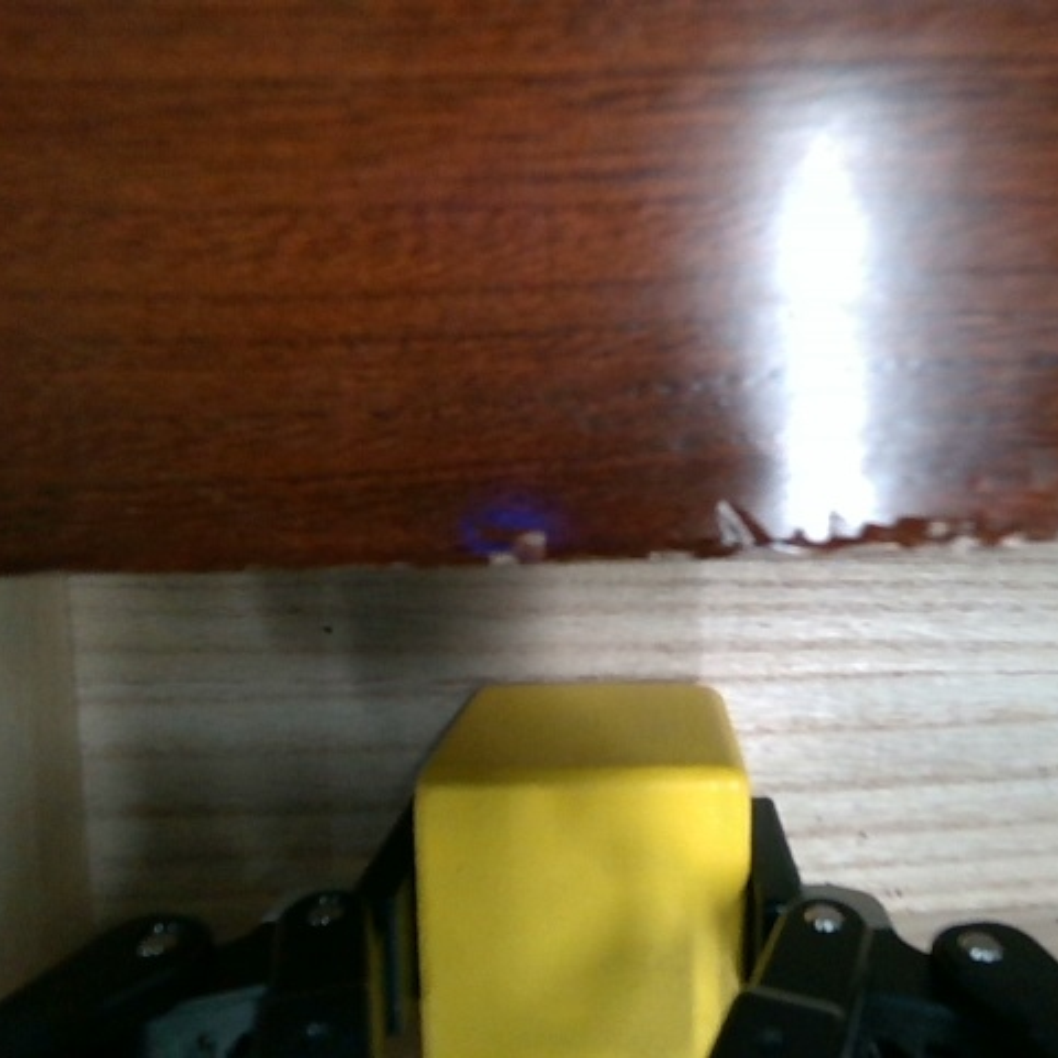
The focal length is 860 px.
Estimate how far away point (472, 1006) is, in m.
0.13
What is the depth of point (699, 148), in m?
0.09
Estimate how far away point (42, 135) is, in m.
0.08
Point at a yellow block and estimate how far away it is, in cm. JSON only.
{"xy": [585, 838], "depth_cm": 12.9}
